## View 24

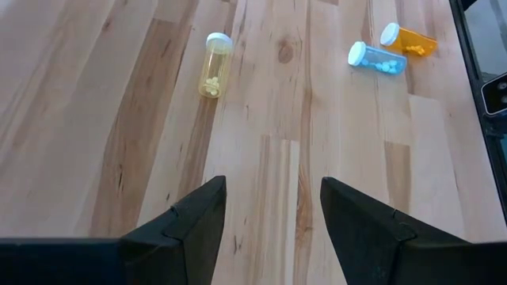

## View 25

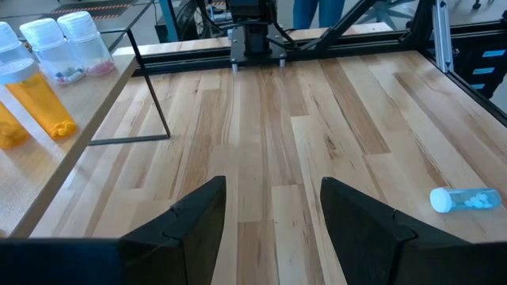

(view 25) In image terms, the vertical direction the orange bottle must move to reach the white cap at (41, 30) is up.
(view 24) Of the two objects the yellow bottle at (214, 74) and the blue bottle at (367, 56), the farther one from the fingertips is the blue bottle.
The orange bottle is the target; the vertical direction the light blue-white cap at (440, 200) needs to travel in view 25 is up.
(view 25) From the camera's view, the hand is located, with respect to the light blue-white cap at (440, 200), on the left.
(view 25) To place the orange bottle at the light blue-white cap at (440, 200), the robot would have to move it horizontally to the right in the image.
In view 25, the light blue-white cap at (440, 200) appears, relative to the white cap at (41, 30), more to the right.
